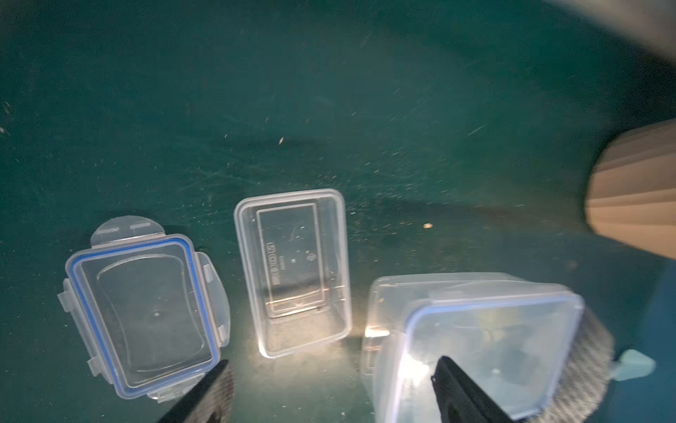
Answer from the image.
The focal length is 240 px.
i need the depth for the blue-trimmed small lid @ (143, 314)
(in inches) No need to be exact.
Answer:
It's about 8 inches away.
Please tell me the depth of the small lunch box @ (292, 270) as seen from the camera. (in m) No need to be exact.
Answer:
0.24 meters from the camera.
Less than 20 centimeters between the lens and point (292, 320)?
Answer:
no
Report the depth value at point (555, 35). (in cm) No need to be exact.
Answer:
Approximately 25 centimeters.
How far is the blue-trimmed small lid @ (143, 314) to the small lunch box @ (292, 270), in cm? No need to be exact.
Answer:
About 13 centimeters.
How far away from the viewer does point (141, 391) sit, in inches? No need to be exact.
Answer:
It's about 9 inches away.
